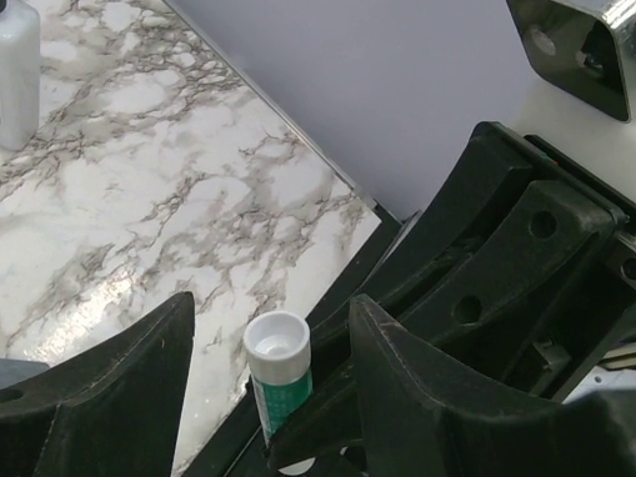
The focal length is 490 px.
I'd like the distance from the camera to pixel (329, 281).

The camera sees pixel (329, 281) at a depth of 24.0 inches.

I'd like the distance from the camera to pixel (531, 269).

The camera sees pixel (531, 269) at a depth of 5.5 inches.

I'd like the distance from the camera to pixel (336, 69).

The camera sees pixel (336, 69) at a depth of 25.4 inches.

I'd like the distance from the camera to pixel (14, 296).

The camera sees pixel (14, 296) at a depth of 17.0 inches.

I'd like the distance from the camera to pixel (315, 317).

The camera sees pixel (315, 317) at a depth of 22.8 inches.

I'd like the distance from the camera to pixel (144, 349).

The camera sees pixel (144, 349) at a depth of 3.8 inches.

